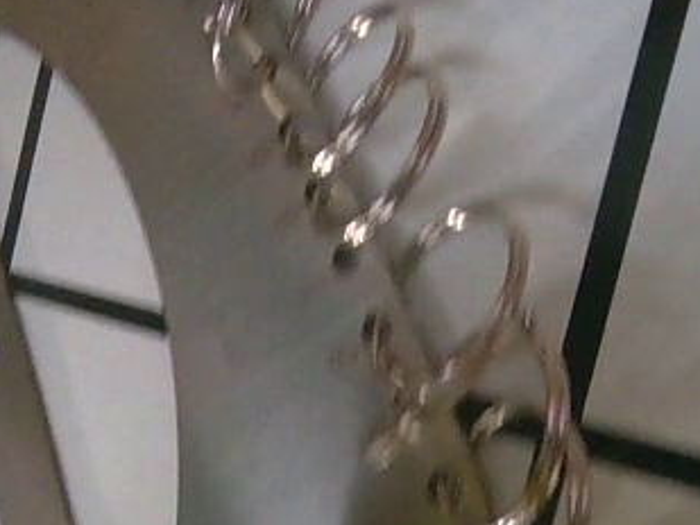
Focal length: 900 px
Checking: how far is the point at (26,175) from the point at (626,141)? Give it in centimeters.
Approx. 9.9 centimeters.
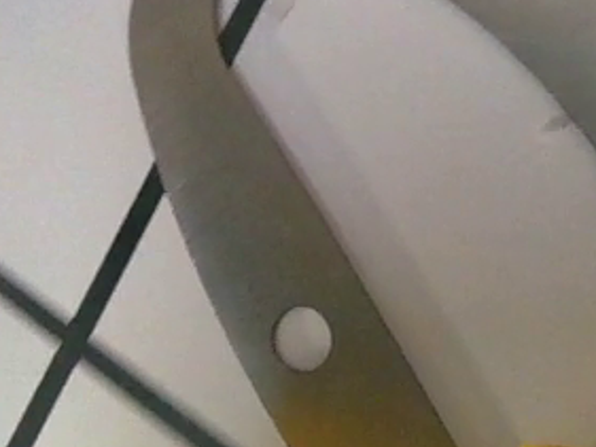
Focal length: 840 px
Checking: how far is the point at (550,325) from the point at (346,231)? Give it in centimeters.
Approx. 2.7 centimeters.
